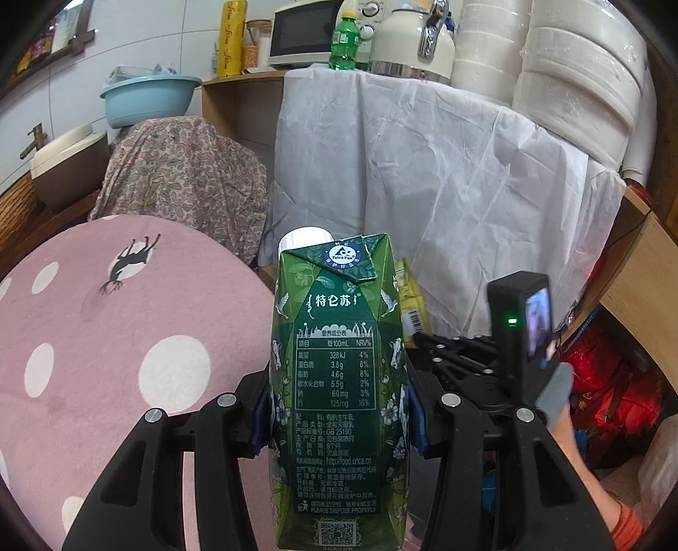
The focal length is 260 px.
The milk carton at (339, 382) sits 7.7 cm from the camera.
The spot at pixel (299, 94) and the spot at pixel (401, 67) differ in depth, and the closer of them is the spot at pixel (401, 67).
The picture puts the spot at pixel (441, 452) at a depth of 6.3 cm.
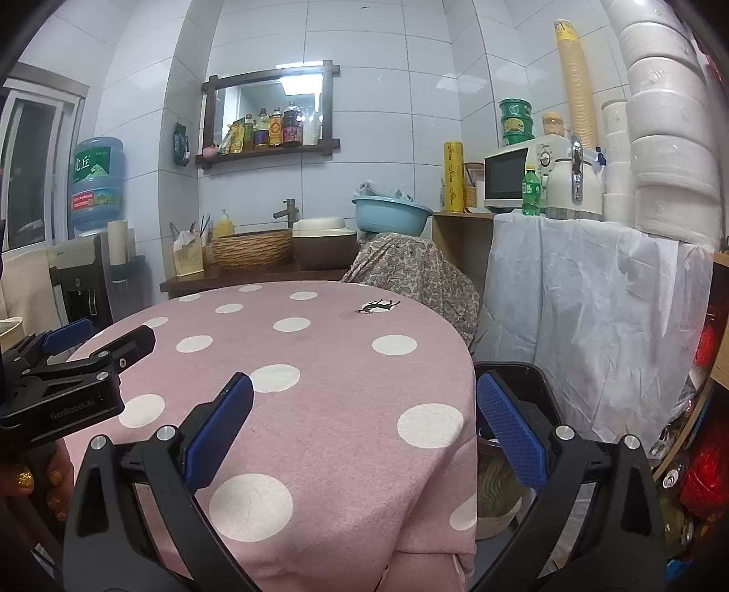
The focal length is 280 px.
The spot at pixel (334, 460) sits 21.3 cm from the camera.
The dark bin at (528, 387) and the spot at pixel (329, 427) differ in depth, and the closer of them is the spot at pixel (329, 427).
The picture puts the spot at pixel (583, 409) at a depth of 39.9 cm.
